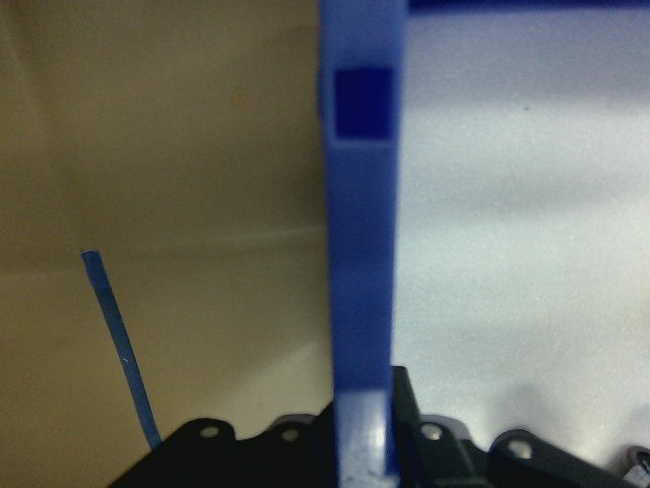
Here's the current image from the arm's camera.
* **farther from lens, the spot at pixel (30,291) or the spot at pixel (176,472):** the spot at pixel (30,291)
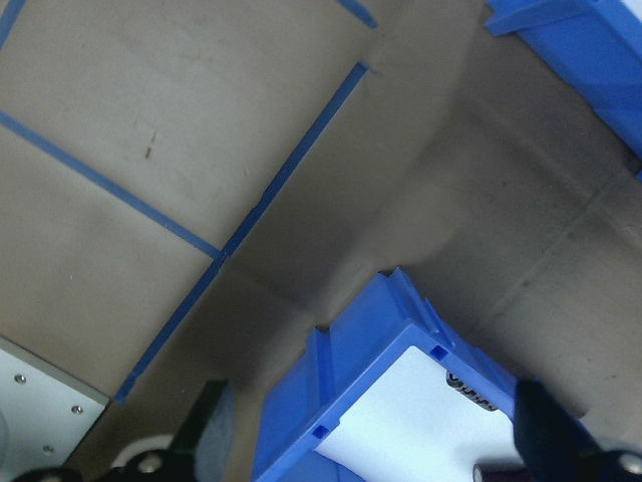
* **farther from lens, the spot at pixel (99,433) or the spot at pixel (405,319):** the spot at pixel (99,433)
